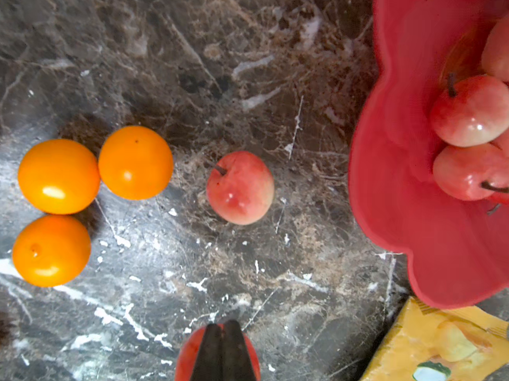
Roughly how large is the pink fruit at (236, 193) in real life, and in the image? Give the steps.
Physical size ≈ 3.2 cm
Opposite edges: (221, 216), (261, 160)
Apparent size = √((261 − 221)² + (216 − 160)²) = 69 px
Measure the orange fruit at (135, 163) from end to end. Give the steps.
Physical size ≈ 3.3 cm
Opposite edges: (100, 151), (171, 175)
Apparent size = √((171 − 100)² + (175 − 151)²) = 75 px
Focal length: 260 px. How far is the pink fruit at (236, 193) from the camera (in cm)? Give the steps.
Depth = focal length × physical size / apparent size = 260 × 3.2 / 69 = 12.1 cm
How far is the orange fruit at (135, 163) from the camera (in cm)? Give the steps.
Depth = focal length × physical size / apparent size = 260 × 3.3 / 75 = 11.4 cm
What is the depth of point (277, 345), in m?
0.211
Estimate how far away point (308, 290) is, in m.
0.198
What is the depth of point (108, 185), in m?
0.119
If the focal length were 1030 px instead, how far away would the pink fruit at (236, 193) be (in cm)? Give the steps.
Depth = focal length × physical size / apparent size = 1030 × 3.2 / 69 = 47.8 cm
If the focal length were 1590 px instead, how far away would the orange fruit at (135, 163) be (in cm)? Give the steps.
Depth = focal length × physical size / apparent size = 1590 × 3.3 / 75 = 70.0 cm
